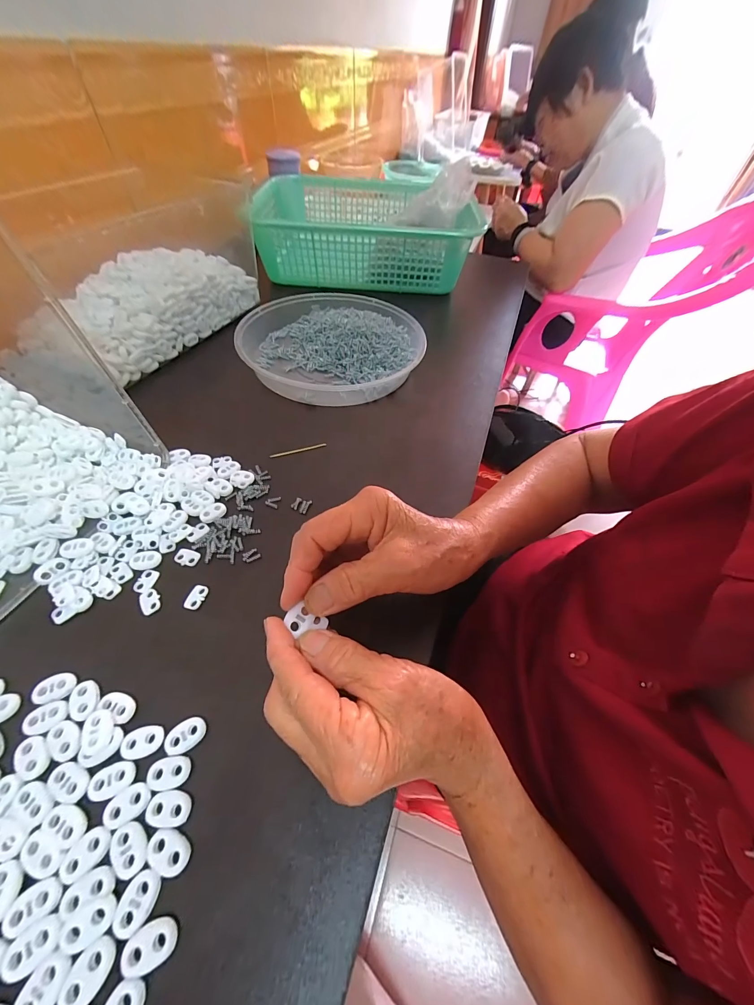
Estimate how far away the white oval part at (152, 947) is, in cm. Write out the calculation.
Opposite edges: (121, 974), (176, 922)
Physical span ≈ 3.5 cm
Span in pixels = √((176 − 121)² + (974 − 922)²) = 76 px
Focal length ≈ 350 px
Depth = focal length × physical span / span in pixels = 350 × 3.5 / 76 = 16.1 cm
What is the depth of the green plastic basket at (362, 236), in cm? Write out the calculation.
Opposite edges: (248, 216), (484, 231)
Physical span ≈ 43.0 cm
Span in pixels = √((484 − 248)² + (231 − 216)²) = 236 px
Depth = focal length × physical span / span in pixels = 350 × 43.0 / 236 = 63.8 cm
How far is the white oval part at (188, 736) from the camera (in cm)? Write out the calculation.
Opposite edges: (165, 751), (204, 721)
Physical span ≈ 3.0 cm
Span in pixels = √((204 − 165)² + (751 − 721)²) = 49 px
Depth = focal length × physical span / span in pixels = 350 × 3.0 / 49 = 21.4 cm
